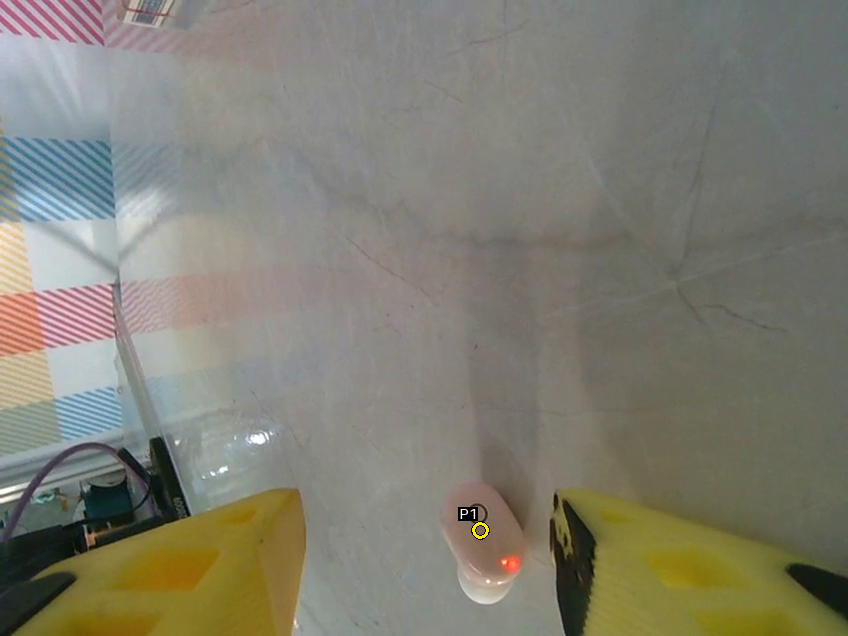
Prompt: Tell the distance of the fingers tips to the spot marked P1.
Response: The gap between the jaw tips and the spot marked P1 is about 20mm.

